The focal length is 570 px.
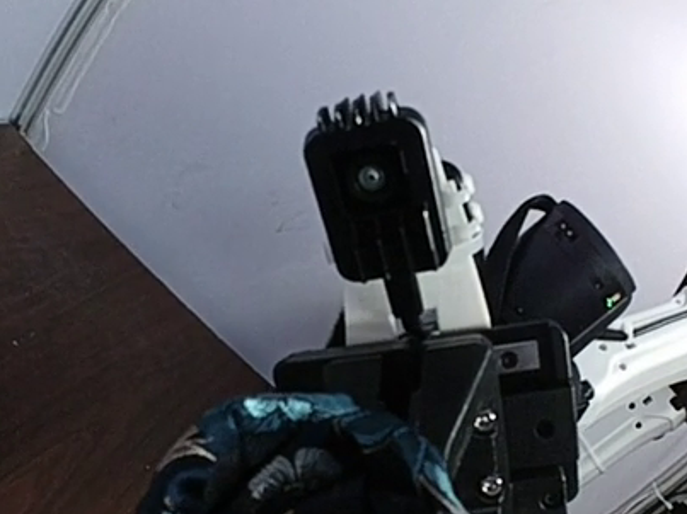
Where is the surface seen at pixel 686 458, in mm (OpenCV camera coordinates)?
(443, 259, 620)

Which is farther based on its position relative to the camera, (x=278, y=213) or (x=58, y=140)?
(x=58, y=140)

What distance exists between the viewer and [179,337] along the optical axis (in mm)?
627

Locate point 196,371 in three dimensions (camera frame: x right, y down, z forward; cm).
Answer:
(-16.0, 12.4, 60.2)

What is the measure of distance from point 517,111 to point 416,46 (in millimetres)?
137

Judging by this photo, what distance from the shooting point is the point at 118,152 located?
74.8 centimetres

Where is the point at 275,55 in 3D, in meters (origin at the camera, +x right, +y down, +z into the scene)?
(-0.084, -0.247, 0.672)

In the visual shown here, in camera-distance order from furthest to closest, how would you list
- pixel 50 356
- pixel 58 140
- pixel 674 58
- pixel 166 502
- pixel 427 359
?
pixel 58 140 → pixel 674 58 → pixel 50 356 → pixel 427 359 → pixel 166 502

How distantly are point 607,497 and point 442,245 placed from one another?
67.1cm

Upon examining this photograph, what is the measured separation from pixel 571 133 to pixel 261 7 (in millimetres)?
402

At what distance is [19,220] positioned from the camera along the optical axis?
576mm

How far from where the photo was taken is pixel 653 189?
1.953 feet

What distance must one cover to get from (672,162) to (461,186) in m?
0.529

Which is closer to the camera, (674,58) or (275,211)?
(674,58)

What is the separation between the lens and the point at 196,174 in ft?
2.385

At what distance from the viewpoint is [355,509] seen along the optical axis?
0.289 feet

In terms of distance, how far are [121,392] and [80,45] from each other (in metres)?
0.512

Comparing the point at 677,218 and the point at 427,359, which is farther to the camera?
the point at 677,218

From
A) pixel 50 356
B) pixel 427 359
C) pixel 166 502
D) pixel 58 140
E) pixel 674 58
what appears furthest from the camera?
pixel 58 140

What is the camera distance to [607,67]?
58.3 centimetres

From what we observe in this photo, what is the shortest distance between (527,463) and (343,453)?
10.4 centimetres

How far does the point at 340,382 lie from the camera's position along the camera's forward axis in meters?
0.163

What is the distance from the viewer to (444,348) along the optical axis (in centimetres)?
16.5
